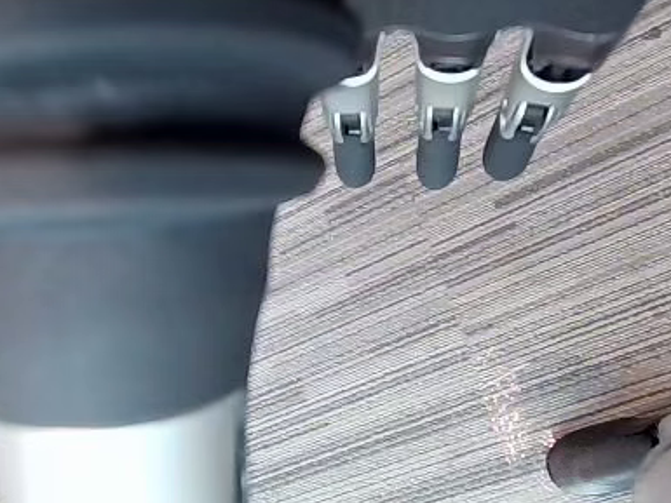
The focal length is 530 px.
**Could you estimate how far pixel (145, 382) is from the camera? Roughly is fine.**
roughly 0.06 m

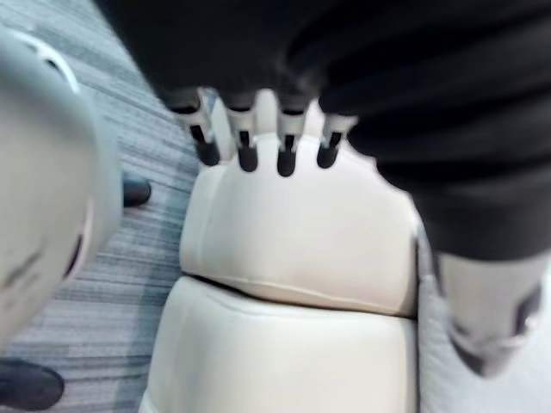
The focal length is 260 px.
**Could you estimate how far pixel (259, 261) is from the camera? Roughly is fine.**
roughly 0.29 m

